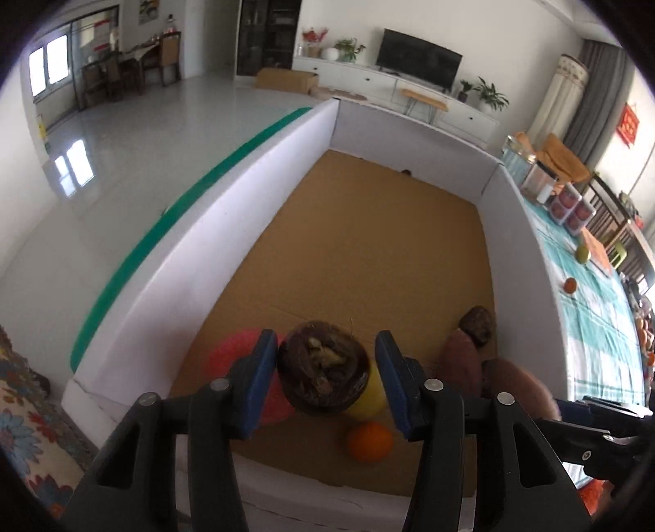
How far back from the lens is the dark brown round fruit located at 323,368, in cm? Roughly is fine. 9 cm
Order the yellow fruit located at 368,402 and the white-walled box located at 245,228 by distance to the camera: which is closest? The yellow fruit
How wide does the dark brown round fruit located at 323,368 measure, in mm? 39 mm
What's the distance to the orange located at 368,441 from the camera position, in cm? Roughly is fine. 14 cm
